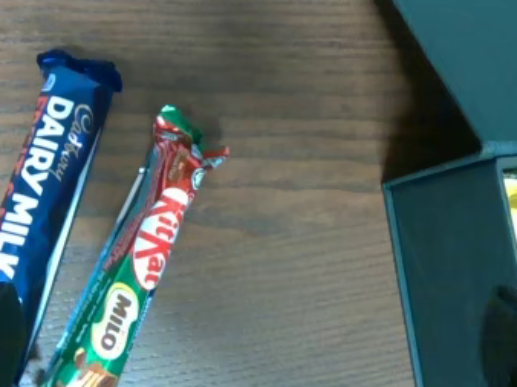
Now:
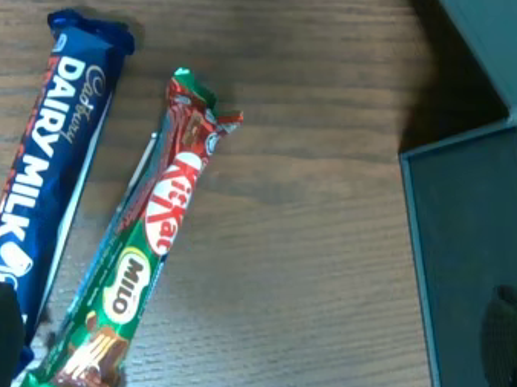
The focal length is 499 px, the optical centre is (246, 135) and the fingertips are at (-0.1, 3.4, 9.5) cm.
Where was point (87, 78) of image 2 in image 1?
[76, 117]
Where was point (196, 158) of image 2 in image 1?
[182, 193]
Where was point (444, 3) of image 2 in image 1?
[418, 40]
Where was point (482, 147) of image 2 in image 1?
[459, 178]
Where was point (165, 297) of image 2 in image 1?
[153, 331]
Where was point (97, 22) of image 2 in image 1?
[85, 61]
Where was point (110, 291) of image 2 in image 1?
[99, 327]
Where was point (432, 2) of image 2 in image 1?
[409, 37]
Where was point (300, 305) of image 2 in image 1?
[288, 335]
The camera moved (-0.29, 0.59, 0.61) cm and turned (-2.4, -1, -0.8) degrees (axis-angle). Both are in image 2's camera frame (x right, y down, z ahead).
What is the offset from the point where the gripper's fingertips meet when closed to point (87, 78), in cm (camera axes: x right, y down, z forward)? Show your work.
In image 1: (76, 117)
Lens distortion: small
With the camera's turn undone = (76, 117) rotated by (2.4, 1, 0.8) degrees = (86, 94)
Disparity in y = 94 - 78 = 16 px
Pixels from centre = 94 - 135 = -41 px
Depth = (focal length · move down - pixels from centre · move ahead) / disparity = (499 · 0.59 - (-41) · 0.61) / 16 = (294.41 - (-25.01)) / 16 = 319.42 / 16 = 20.0 cm
Right of the camera = (x - centre x) · depth / focal length = (87 - 246) · 20.0 / 499 = -6.4 cm
Down from the camera = (y - centre y) · depth / focal length = (78 - 135) · 20.0 / 499 = -2.3 cm
From the fingertips = (right, down, depth) - fingertips = (-6.4, -2.3, 20.0) - (-0.1, 3.4, 9.5) = (-6.3, -5.7, 10.5) cm
Would the fingertips close on that exact spot? no
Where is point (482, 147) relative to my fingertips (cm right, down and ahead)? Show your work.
In image 1: (459, 178)
Lens distortion: small
With the camera's turn undone = (459, 178) rotated by (2.4, 1, 0.8) degrees = (468, 160)
Disparity in x = 468 - 482 = -14 px
Pixels from centre = 468 - 246 = 222 px
Depth = (focal length · move right - pixels from centre · move ahead) / disparity = (499 · (-0.29) - 222 · 0.61) / (-14) = (-144.71 - 135.42) / (-14) = -280.13 / (-14) = 20.0 cm
Right of the camera = (x - centre x) · depth / focal length = (482 - 246) · 20.0 / 499 = 9.5 cm
Down from the camera = (y - centre y) · depth / focal length = (147 - 135) · 20.0 / 499 = 0.5 cm
From the fingertips = (right, down, depth) - fingertips = (9.5, 0.5, 20.0) - (-0.1, 3.4, 9.5) = (9.6, -2.9, 10.5) cm
Would the fingertips close on that exact spot? no
